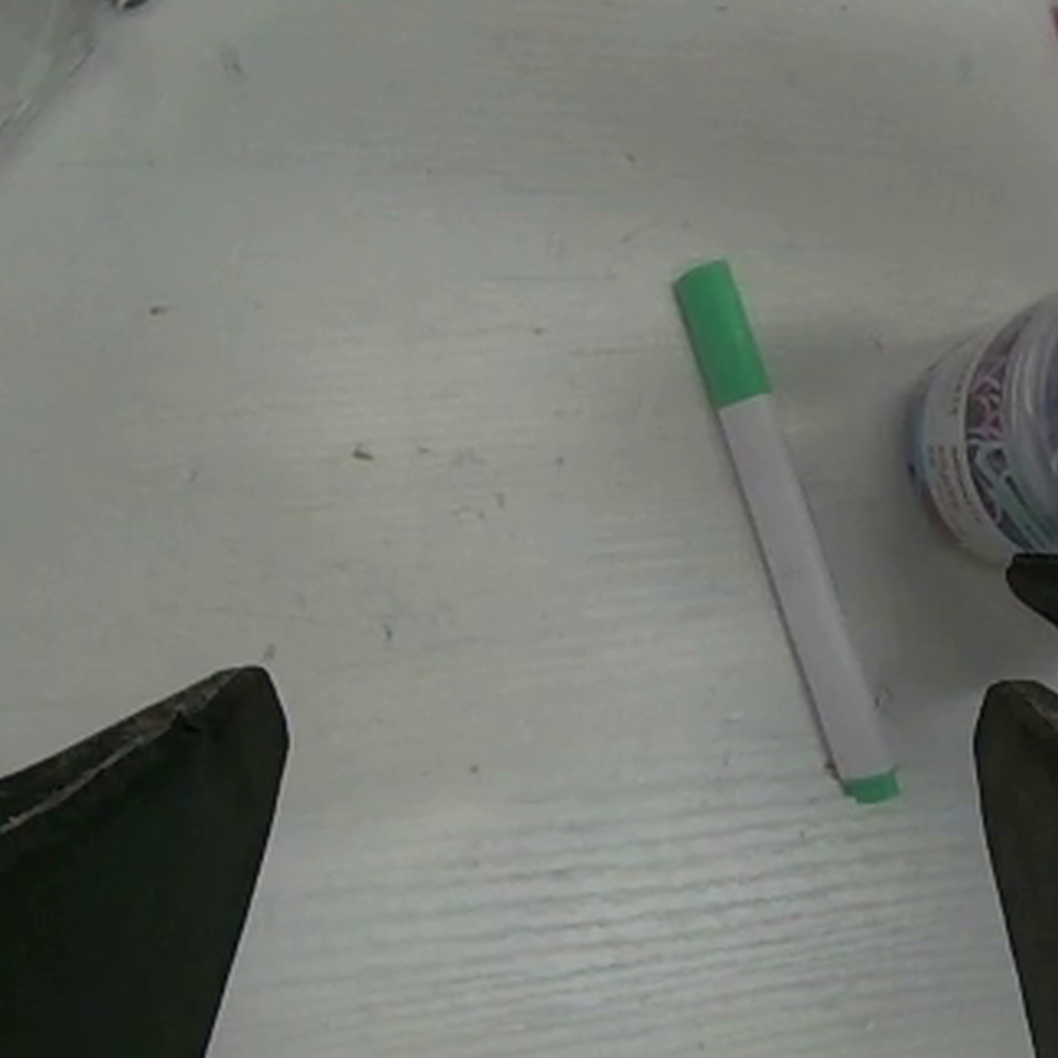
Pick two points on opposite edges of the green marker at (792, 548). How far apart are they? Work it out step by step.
True size: about 12.2 cm
Endpoints: (699, 268), (877, 802)
Apparent size = sqrt((877 - 699)^2 + (802 - 268)^2) = 563 px
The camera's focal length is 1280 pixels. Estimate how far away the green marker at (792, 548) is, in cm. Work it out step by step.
Depth = focal length * true size / apparent size = 1280 * 12.2 / 563 = 27.7 cm
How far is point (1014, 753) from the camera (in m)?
0.135
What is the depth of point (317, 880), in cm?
25.1
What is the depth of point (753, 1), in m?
0.289
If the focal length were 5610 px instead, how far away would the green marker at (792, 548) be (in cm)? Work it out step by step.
Depth = focal length * true size / apparent size = 5610 * 12.2 / 563 = 121.6 cm
